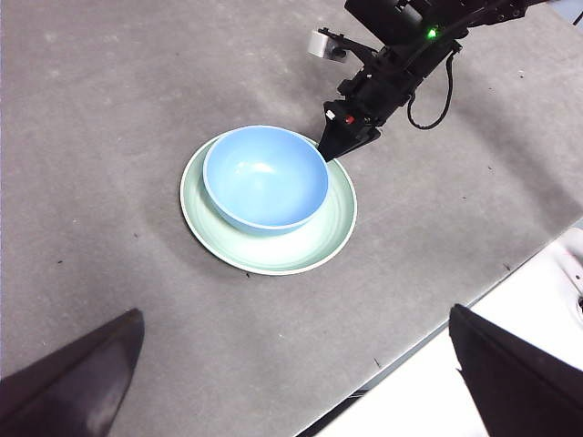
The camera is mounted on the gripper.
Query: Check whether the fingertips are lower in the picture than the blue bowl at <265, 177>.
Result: Yes
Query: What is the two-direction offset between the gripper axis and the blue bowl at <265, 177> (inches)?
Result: Left by 1.6 in; down by 2.3 in
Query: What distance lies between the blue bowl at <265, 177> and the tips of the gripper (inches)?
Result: About 15.2 in
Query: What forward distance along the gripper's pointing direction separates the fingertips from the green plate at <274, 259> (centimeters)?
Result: About 29.5 cm
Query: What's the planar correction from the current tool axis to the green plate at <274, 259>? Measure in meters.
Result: Left by 0.027 m; down by 0.126 m
